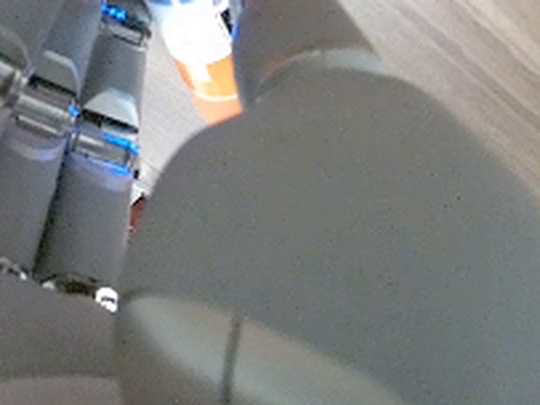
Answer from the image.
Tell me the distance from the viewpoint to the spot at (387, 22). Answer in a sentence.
The z-distance from the camera to the spot at (387, 22) is 20.1 cm.
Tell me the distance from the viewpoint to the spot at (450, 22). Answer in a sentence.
The z-distance from the camera to the spot at (450, 22) is 19.1 cm.
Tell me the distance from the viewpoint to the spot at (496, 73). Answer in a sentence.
The z-distance from the camera to the spot at (496, 73) is 20.7 cm.
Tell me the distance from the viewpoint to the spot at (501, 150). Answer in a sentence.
The z-distance from the camera to the spot at (501, 150) is 25.0 cm.
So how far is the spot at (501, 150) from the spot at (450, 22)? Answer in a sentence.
Measured point to point, the spot at (501, 150) and the spot at (450, 22) are 7.2 cm apart.
